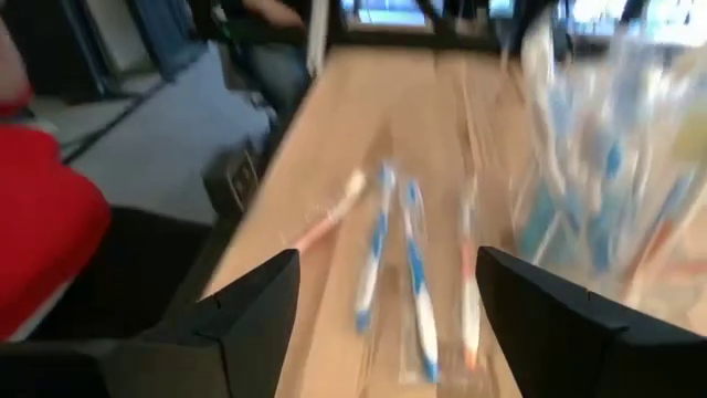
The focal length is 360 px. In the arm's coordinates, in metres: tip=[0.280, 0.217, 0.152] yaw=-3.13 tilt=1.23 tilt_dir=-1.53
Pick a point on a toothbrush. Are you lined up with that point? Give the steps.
Toothbrush: pixel (369, 276)
Spot straight below the gripper: below the image
Offset right in the image ≈ -0.014 m
Offset up in the image ≈ 0.110 m
Image right, in the arm's axes = (cos(yaw), sin(yaw)) = (cos(-3.13), sin(-3.13)) = (-1.000, -0.012)
Image up, in the arm's axes = (-sin(yaw), cos(yaw)) = (0.012, -1.000)
Move = offset right × image right + offset up × image up = -0.014 × (-1.000, -0.012) + 0.110 × (0.012, -1.000) = (0.015, -0.110) m
New position = tip + move = (0.280, 0.217) + (0.015, -0.110) = (0.295, 0.107) m
Distance to move = √(0.015² + (-0.110)²) = 0.111 m
Lined up (within 0.02 m)? 0.111 ≥ 0.02, so no
